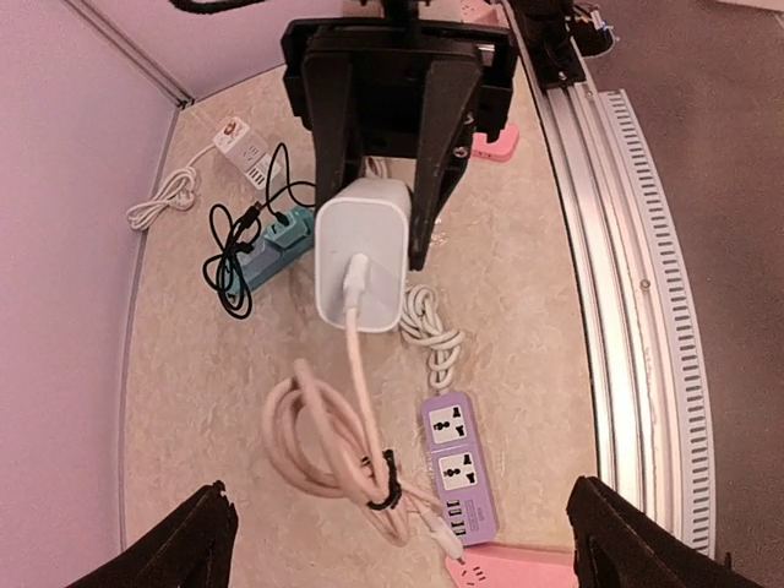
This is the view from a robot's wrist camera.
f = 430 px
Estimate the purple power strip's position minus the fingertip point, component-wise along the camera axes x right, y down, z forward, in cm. (5.4, 7.1, 33.0)
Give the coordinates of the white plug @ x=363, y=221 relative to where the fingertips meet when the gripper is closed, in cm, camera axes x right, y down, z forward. (-1.0, -7.2, 3.2)
